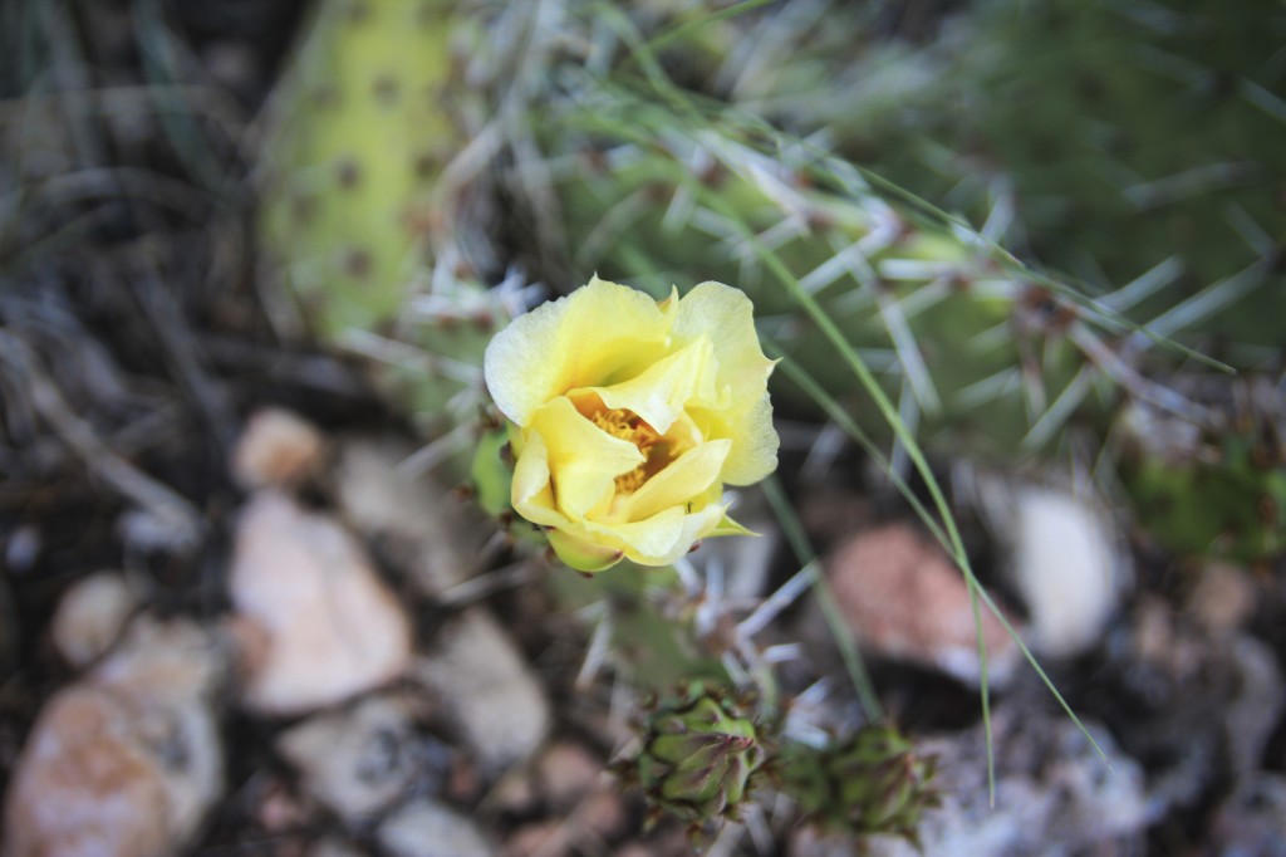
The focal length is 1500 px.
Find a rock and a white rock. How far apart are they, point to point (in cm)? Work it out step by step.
Rock: pixel (1030, 794), depth ~ 36.8 cm
White rock: pixel (312, 610), depth ~ 36.4 cm
Gap in the image plane ~ 18.2 cm
Depth gap = 36.8 - 36.4 = 0.4 cm
Total distance = sqrt(gap in the image plane**2 + depth gap**2) = sqrt(18.2**2 + 0.4**2) = 18.2 cm
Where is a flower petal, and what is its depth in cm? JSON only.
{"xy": [732, 380], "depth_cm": 25.9}
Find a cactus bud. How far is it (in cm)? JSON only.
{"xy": [864, 784], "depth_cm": 30.2}
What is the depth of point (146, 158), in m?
0.42
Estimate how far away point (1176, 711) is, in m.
0.41
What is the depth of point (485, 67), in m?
0.37
